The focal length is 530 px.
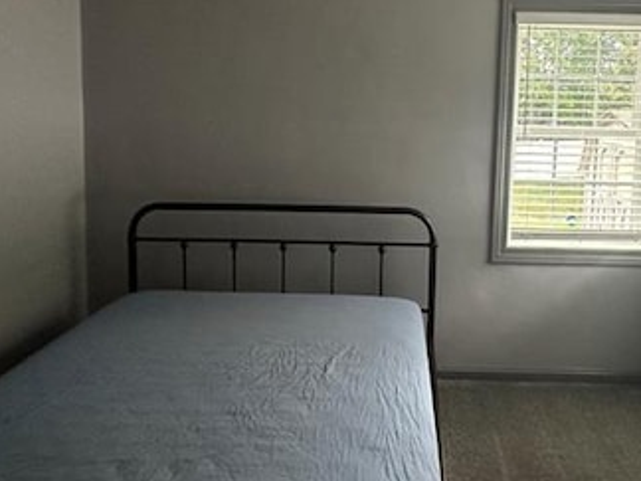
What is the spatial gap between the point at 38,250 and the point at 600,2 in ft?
9.32

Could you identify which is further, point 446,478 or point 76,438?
point 446,478

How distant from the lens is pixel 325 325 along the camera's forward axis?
2.11m

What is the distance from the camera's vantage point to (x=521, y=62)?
2.43 m

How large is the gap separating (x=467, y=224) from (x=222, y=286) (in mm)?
1304

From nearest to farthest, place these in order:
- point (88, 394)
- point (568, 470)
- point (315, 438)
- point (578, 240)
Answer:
point (315, 438)
point (88, 394)
point (568, 470)
point (578, 240)

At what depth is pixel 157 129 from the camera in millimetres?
2740

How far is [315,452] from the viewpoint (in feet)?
4.56

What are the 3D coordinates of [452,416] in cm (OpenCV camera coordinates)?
(63, 79, 253)

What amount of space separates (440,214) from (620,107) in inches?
41.8

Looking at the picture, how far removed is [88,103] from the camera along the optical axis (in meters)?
2.74

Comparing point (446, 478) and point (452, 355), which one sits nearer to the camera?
point (446, 478)

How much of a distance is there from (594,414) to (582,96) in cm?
152

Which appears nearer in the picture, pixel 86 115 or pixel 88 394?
pixel 88 394

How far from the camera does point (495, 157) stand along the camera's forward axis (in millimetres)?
2524

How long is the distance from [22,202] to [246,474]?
5.49 feet

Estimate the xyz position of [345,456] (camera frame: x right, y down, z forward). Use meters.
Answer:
(0.07, 0.50, 1.37)

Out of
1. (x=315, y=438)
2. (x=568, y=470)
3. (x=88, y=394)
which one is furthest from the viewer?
(x=568, y=470)

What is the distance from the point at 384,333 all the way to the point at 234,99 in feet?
4.56

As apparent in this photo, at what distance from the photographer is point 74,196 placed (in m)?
2.77

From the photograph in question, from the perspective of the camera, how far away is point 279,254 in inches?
111

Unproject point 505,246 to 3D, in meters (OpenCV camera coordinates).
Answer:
(0.96, 0.02, 2.63)

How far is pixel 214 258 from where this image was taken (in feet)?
9.46
